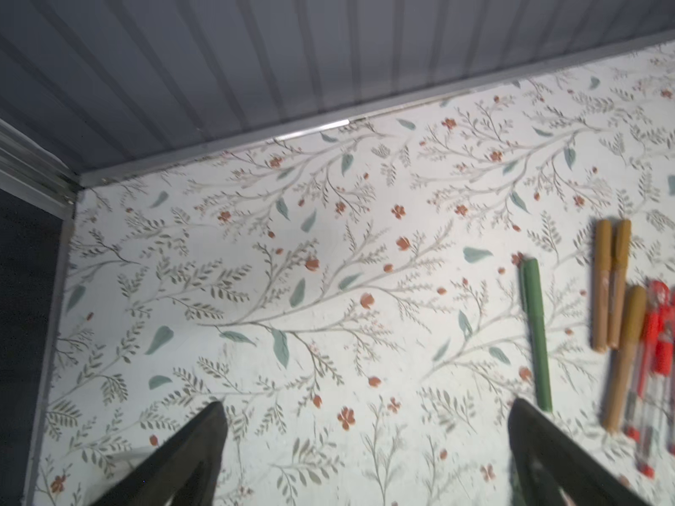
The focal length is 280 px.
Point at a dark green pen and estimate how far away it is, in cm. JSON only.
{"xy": [529, 271], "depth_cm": 29.4}
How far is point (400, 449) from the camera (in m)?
0.251
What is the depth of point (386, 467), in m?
0.247
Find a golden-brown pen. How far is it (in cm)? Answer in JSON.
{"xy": [625, 227], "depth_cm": 30.3}
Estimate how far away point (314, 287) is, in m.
0.309
